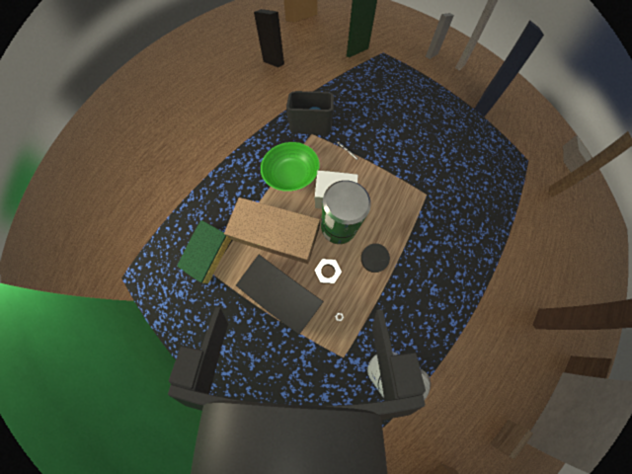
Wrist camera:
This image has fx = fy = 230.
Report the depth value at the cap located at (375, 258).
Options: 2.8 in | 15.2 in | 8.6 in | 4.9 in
15.2 in
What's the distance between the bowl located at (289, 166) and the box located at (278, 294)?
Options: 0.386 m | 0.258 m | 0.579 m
0.258 m
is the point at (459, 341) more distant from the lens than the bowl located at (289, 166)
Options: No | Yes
Yes
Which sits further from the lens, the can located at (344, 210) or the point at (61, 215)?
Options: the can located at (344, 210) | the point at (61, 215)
the point at (61, 215)
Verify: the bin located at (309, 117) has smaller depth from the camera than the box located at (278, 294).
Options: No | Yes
No
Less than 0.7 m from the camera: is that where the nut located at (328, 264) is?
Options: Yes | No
Yes
